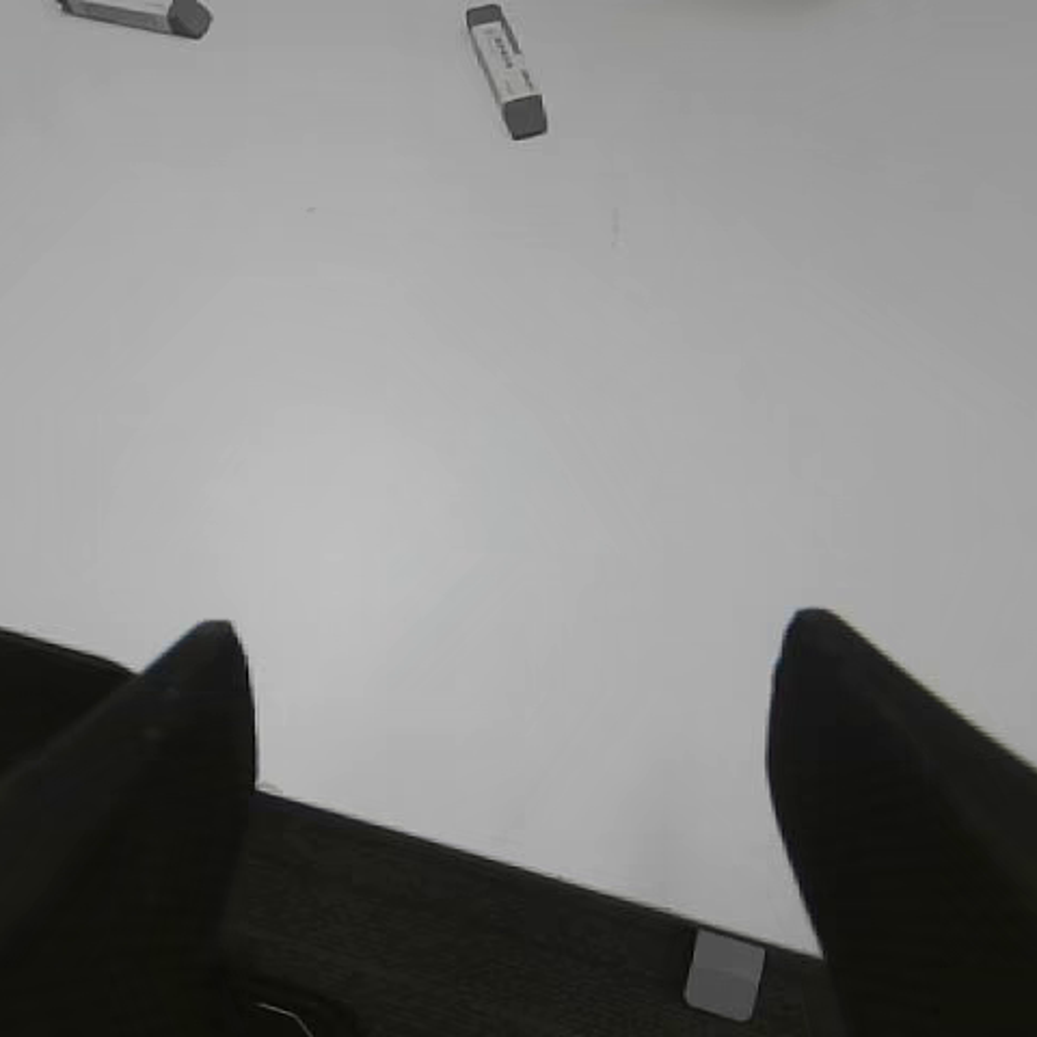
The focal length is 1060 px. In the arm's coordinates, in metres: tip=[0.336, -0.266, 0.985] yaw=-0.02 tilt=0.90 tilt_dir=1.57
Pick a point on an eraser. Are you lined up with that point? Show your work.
Eraser: at (497, 48)
Spot straight below the gripper: (527, 977)
Offset right in the image ≈ -0.007 m
Offset up in the image ≈ 0.319 m
Image right, in the arm's axes = (cos(yaw), sin(yaw)) = (cos(-0.02), sin(-0.02)) = (1.000, -0.020)
Image up, in the arm's axes = (-sin(yaw), cos(yaw)) = (0.020, 1.000)
Move = offset right × image right + offset up × image up = -0.007 × (1.000, -0.020) + 0.319 × (0.020, 1.000) = (-0.001, 0.319) m
Goal = tip + move = (0.336, -0.266) + (-0.001, 0.319) = (0.335, 0.053) m
Length of the move = √((-0.001)² + 0.319²) = 0.319 m
Lined up (within 0.02 m)? 0.319 ≥ 0.02, so no
